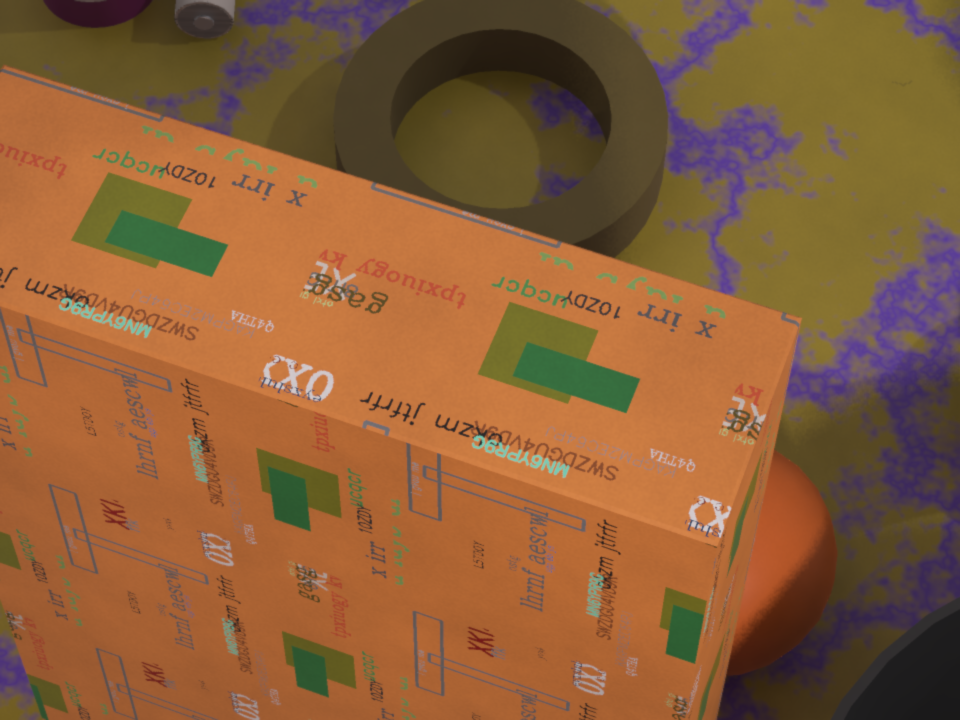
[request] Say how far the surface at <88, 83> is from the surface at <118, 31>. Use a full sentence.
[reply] Going straight from the surface at <88, 83> to the surface at <118, 31> covers 2.5 cm.
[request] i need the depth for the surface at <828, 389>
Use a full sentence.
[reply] The depth of the surface at <828, 389> is 86.5 cm.
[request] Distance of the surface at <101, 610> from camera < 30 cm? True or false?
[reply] false
